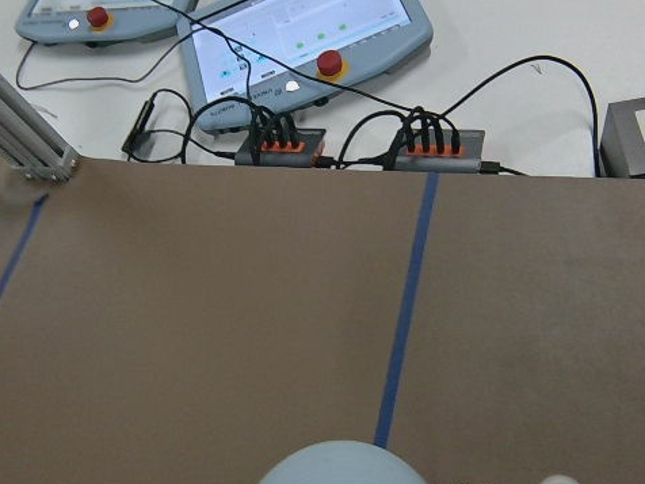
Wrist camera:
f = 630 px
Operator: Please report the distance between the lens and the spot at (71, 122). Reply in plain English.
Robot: The z-distance from the camera to the spot at (71, 122) is 33.6 in.
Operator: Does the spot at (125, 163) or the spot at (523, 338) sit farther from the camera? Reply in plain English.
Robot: Between the spot at (125, 163) and the spot at (523, 338), the greater distance from the camera belongs to the spot at (125, 163).
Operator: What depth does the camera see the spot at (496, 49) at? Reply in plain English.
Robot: The spot at (496, 49) sits 28.4 in from the camera.
